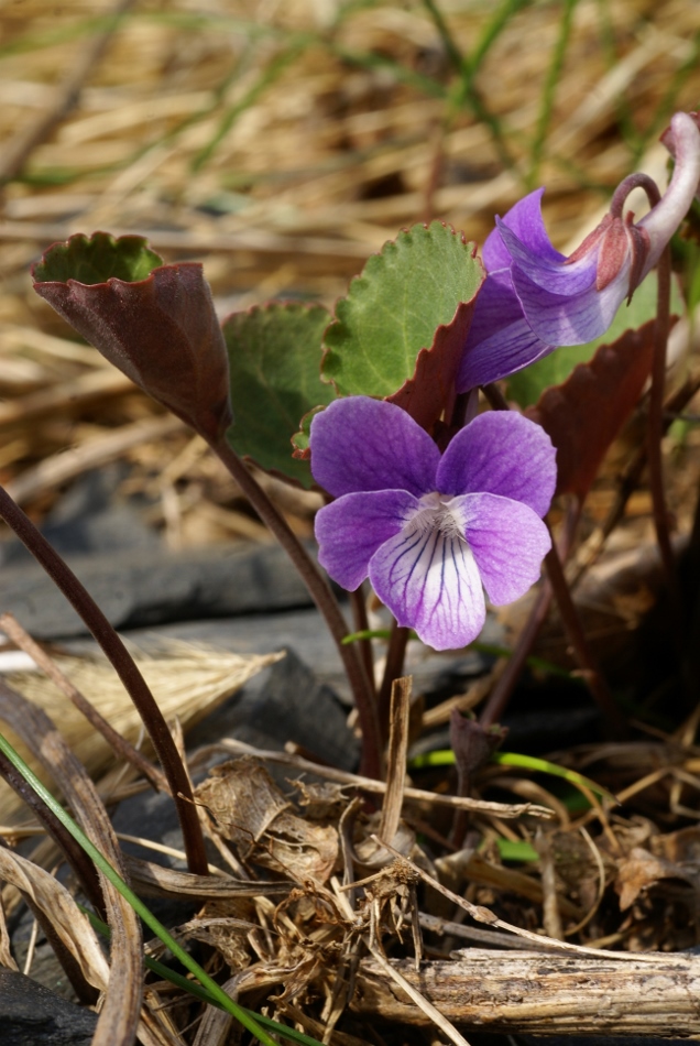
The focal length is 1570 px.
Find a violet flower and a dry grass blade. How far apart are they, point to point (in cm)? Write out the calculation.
Violet flower: at (431, 513), depth ≈ 12.0 cm
Dry grass blade: at (367, 781), depth ≈ 13.6 cm
Offset across the image ≈ 2.4 cm
Depth offset = 13.6 − 12.0 = 1.6 cm
Straight-line distance = √(offset across the image² + depth offset²) = √(2.4² + 1.6²) = 2.9 cm
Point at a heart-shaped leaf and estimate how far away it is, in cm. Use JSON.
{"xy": [144, 320], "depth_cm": 12.0}
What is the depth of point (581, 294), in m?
0.118
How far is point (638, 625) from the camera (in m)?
0.173
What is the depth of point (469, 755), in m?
0.132
